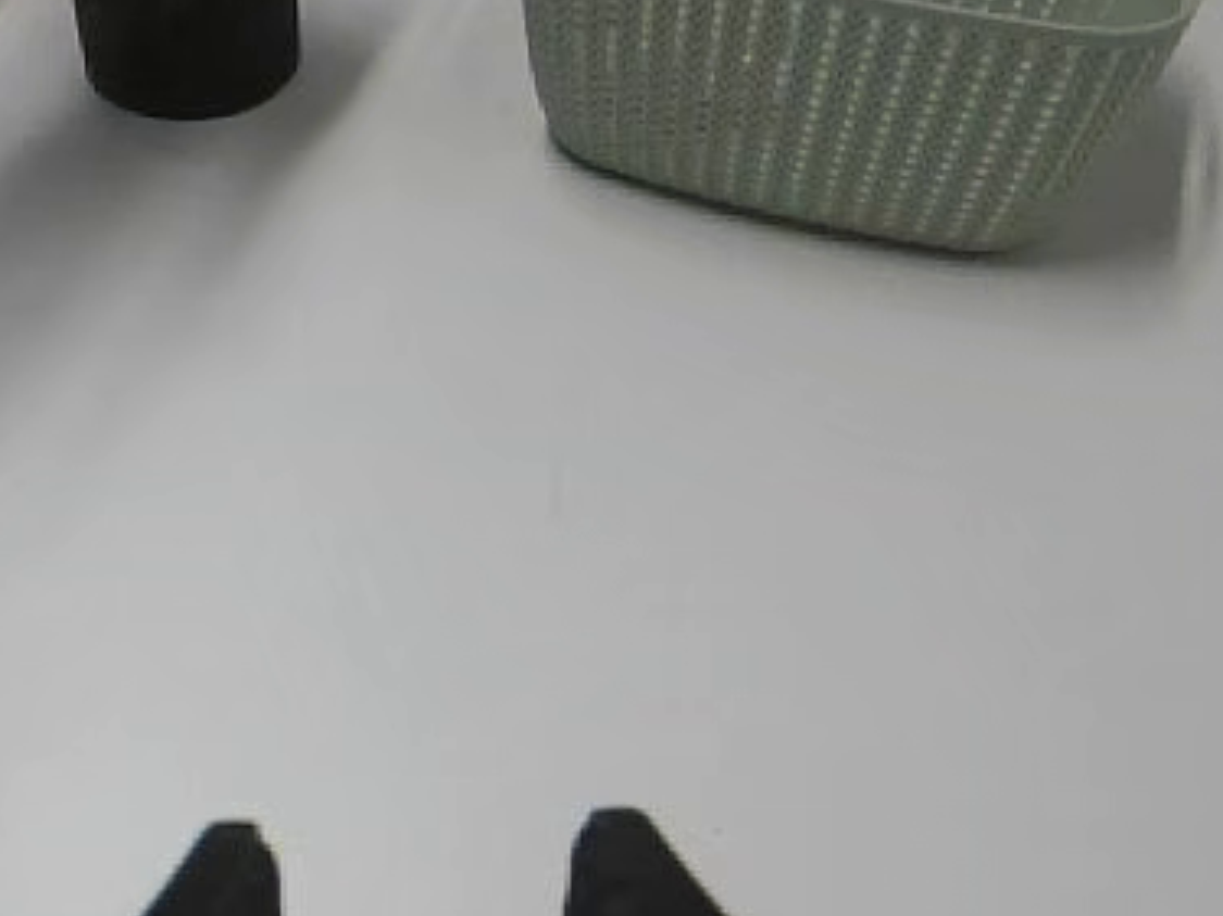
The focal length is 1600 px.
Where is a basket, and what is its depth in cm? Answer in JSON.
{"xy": [865, 53], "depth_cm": 45.5}
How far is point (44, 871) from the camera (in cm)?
37.0
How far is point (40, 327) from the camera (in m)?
0.479
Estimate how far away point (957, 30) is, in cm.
44.1
